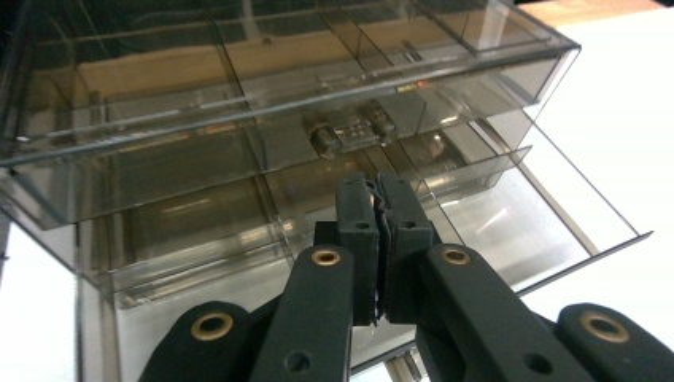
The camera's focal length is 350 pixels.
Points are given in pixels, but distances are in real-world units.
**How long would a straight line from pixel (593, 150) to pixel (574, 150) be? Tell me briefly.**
Around 1.6 centimeters, point to point.

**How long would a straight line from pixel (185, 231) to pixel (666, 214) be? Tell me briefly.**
Around 32.0 centimeters, point to point.

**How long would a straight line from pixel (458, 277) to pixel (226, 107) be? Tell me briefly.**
Around 9.1 centimeters, point to point.

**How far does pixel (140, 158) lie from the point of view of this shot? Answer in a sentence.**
The camera is 11.2 centimeters from pixel (140, 158).

